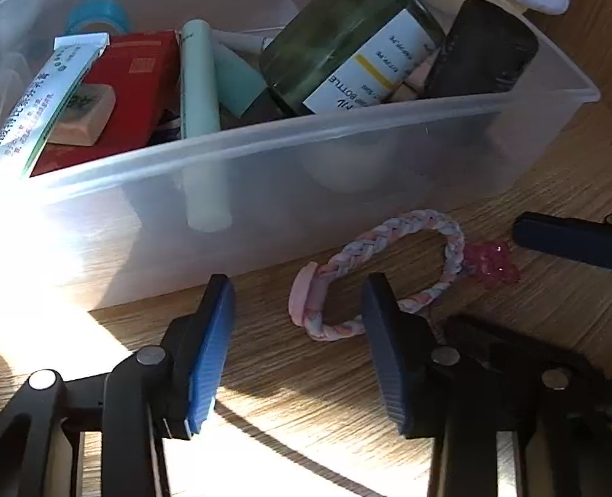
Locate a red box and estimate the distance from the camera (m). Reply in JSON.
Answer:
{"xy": [128, 94], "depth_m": 0.121}

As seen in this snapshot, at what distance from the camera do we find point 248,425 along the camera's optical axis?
0.11 m

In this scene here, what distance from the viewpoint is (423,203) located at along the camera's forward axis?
140mm

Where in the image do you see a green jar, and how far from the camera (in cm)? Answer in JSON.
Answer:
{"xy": [349, 37], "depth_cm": 9.4}

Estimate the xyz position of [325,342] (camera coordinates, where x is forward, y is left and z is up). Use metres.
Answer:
(0.129, -0.007, -0.033)

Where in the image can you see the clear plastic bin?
(237, 185)

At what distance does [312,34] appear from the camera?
100mm

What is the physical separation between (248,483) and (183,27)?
192 millimetres

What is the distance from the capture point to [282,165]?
80 millimetres

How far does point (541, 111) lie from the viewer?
0.10m

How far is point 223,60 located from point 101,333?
0.13 meters

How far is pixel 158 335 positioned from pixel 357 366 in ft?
0.23

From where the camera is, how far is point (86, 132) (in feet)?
0.34

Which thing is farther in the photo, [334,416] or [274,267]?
[274,267]

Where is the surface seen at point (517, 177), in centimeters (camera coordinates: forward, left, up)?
(16.1, -10.3, 3.1)

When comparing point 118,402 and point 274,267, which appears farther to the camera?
point 274,267

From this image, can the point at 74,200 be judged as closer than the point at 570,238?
Yes

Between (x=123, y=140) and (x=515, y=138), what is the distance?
0.455 ft

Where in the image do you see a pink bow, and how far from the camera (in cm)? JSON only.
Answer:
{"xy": [493, 262], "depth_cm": 15.0}

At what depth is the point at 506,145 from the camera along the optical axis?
0.12 meters

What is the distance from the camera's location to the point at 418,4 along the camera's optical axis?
3.40 inches
